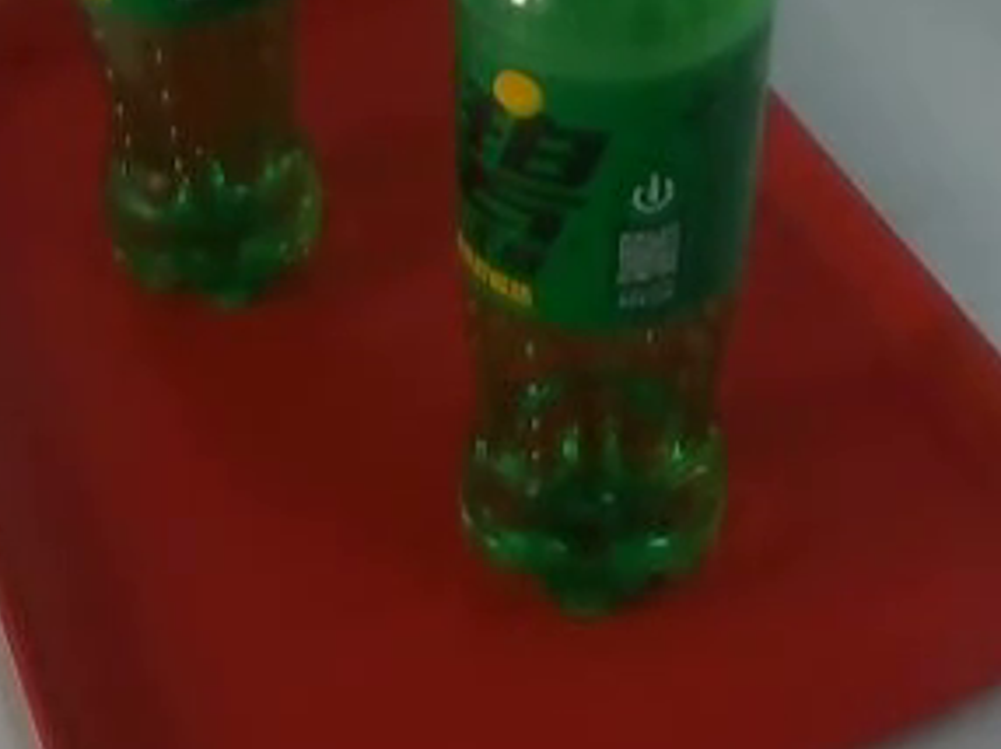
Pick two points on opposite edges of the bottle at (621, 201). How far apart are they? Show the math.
Physical span ≈ 5.7 cm
Opposite edges: (463, 201), (750, 201)
Apparent span = 750 - 463 = 287 px
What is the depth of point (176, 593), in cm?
53.1
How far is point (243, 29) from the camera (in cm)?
52.9
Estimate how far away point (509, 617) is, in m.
0.515
